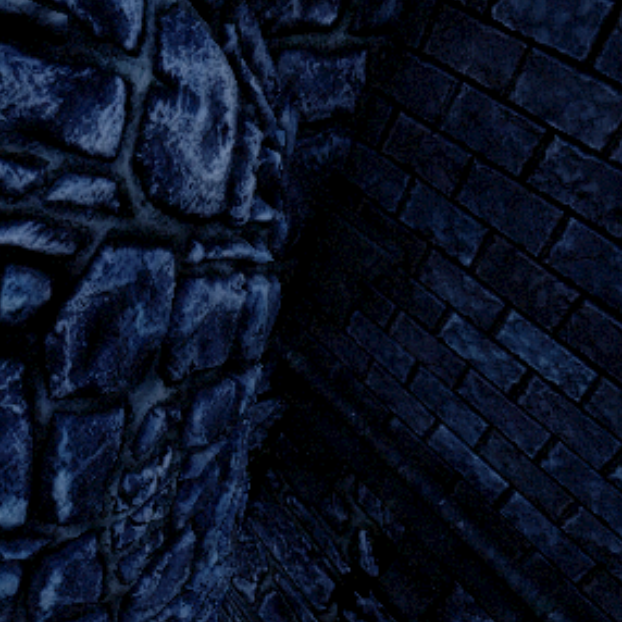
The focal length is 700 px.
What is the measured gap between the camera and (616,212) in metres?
2.80

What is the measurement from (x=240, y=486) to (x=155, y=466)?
153cm

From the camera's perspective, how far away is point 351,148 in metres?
3.60

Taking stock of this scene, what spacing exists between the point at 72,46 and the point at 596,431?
2.52 metres

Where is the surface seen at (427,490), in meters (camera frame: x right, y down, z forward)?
(0.59, 0.94, 3.73)

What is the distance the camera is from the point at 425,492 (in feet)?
12.2

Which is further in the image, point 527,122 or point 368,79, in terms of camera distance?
point 368,79

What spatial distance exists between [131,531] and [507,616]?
213 centimetres

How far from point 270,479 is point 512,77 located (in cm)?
374

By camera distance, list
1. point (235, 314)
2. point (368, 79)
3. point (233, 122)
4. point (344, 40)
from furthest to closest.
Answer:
point (368, 79)
point (344, 40)
point (235, 314)
point (233, 122)

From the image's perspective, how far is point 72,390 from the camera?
2.21 meters

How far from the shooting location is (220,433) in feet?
10.4

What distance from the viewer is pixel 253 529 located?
602 centimetres

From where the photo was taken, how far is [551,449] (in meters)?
3.24

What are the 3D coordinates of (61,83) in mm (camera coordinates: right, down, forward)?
(-723, -656, 1941)

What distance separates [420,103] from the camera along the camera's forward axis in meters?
3.26

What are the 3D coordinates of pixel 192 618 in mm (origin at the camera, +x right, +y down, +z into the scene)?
(-706, 1800, 3991)

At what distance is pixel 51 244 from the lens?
203cm

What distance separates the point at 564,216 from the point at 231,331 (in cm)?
141

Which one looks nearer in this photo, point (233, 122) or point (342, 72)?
point (233, 122)

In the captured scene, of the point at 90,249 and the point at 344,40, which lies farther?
the point at 344,40

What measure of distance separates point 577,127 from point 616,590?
77.8 inches

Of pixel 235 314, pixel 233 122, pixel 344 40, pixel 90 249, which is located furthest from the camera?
pixel 344 40
